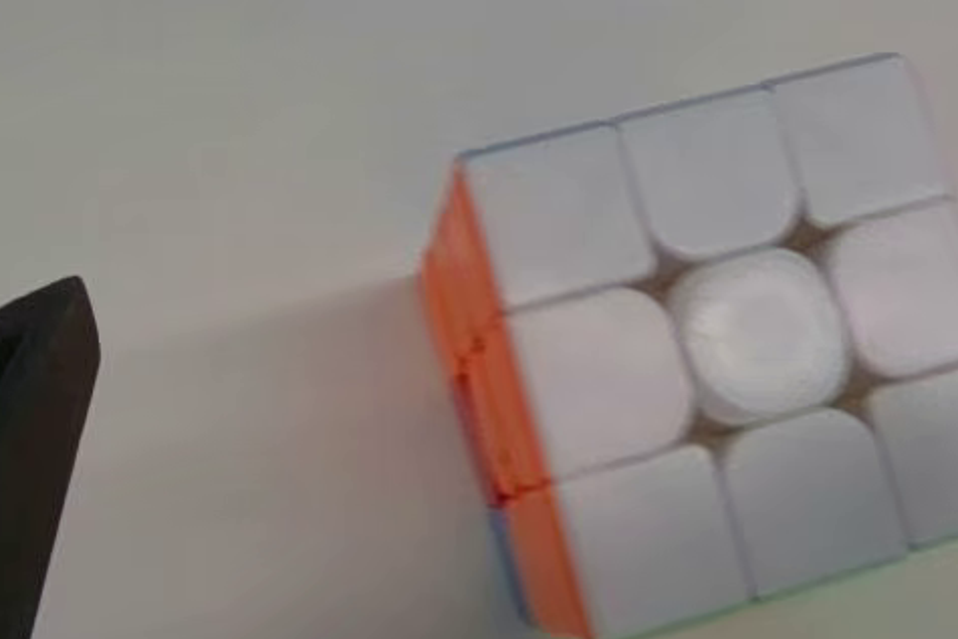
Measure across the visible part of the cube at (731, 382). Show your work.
True size ≈ 5.5 cm
Edge pixels: (644, 111), (797, 587)
Size in the image = √((797 - 644)² + (587 - 111)²) = 500 px
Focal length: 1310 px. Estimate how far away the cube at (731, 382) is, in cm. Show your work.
Distance from the camera = focal length · true size / size in the image = 1310 · 5.5 / 500 = 14.4 cm
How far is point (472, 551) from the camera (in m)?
0.191
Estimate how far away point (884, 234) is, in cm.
14.7
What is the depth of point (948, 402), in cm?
14.5
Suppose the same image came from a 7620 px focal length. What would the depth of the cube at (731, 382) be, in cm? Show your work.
Distance from the camera = focal length · true size / size in the image = 7620 · 5.5 / 500 = 83.8 cm
